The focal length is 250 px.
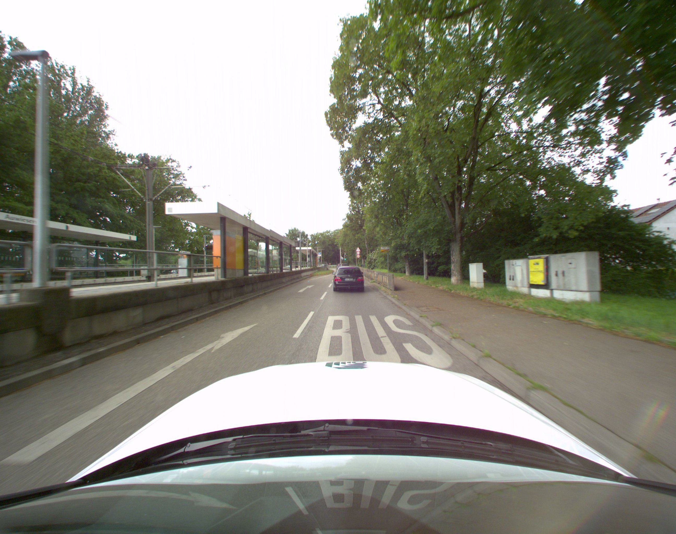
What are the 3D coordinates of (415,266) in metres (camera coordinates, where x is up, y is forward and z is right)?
(-0.05, 24.44, 7.04)

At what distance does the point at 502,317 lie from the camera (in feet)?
19.9

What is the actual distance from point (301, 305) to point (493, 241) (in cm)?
1253

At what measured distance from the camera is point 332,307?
923 centimetres

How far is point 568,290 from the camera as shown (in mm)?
7569

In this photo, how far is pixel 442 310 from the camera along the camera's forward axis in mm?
7351

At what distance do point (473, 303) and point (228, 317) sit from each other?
7730 mm

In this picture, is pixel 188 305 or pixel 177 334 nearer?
pixel 177 334

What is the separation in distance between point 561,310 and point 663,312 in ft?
5.45

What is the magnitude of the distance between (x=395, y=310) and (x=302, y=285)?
11530mm

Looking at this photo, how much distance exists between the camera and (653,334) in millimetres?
4092

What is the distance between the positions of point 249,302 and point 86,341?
605 cm

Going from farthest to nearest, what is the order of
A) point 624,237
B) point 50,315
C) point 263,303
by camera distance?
point 624,237 > point 263,303 > point 50,315

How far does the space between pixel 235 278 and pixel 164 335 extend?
5.08m

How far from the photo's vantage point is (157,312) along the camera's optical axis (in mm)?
6262

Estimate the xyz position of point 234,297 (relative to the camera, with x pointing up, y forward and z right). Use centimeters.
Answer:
(-133, 1069, -456)

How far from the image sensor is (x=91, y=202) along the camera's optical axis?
2341 centimetres

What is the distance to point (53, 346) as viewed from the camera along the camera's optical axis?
403cm

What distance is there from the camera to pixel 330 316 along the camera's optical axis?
761 centimetres

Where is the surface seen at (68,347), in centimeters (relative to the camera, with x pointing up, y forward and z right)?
(-135, 422, -458)

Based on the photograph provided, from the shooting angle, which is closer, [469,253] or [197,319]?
[197,319]

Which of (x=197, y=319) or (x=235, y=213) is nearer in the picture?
(x=197, y=319)

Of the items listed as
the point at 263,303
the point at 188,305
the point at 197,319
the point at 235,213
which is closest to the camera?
the point at 197,319
